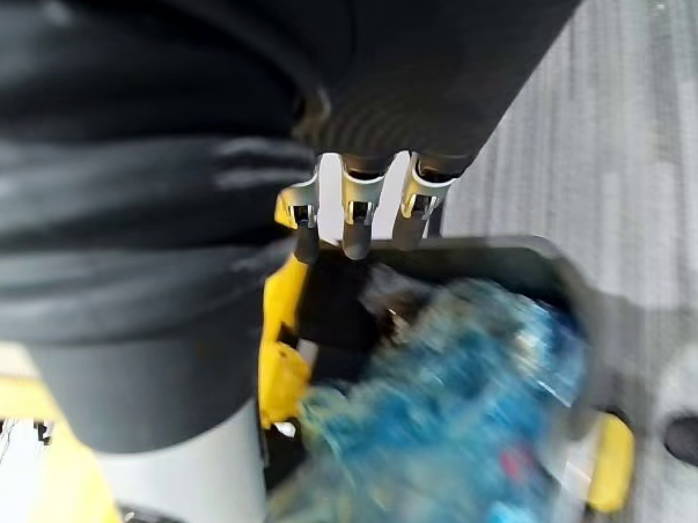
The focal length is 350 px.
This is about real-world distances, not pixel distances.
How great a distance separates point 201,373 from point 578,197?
0.72 metres

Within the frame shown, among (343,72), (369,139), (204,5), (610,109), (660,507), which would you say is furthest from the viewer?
(610,109)

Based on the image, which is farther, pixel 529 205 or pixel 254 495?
pixel 529 205

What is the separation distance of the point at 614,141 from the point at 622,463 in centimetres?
50.4

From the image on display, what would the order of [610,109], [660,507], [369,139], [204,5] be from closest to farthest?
[204,5]
[369,139]
[660,507]
[610,109]

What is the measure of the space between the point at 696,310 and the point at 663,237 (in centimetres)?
11.4

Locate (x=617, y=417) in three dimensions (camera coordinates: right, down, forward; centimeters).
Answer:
(38.3, 22.3, 50.1)

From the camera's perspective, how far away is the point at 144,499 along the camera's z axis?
60 mm

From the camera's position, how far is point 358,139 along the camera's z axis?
0.278 ft

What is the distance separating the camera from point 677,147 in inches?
21.76

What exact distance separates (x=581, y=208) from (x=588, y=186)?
0.134ft

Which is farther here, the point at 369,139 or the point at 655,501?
the point at 655,501

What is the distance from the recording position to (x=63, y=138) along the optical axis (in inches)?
1.60

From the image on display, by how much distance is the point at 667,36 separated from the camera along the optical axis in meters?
0.60

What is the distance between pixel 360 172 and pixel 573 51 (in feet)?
2.69

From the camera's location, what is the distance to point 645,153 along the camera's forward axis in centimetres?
57.9

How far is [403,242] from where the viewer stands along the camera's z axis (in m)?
0.17

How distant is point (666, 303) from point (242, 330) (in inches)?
25.64

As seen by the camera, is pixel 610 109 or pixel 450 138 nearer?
pixel 450 138

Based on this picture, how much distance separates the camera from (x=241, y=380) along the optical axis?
66 millimetres

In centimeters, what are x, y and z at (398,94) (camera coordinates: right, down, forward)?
(1.0, -3.4, 7.2)

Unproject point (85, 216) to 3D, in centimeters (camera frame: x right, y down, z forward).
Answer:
(-3.4, -0.6, 4.3)

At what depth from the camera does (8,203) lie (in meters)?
0.04
